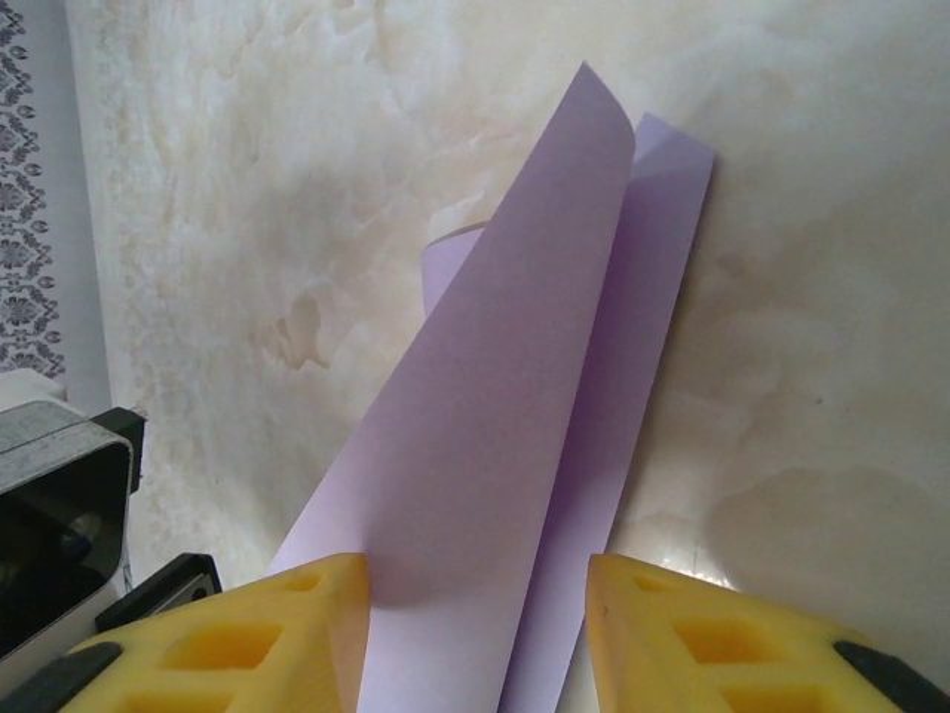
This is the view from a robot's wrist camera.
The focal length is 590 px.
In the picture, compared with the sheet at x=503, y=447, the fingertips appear lower.
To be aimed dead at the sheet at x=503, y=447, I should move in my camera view up.
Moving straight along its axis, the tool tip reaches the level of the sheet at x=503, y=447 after 0.008 meters.
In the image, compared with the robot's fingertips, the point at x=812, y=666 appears lower.
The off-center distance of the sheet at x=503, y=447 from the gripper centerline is 0.004 meters to the right.
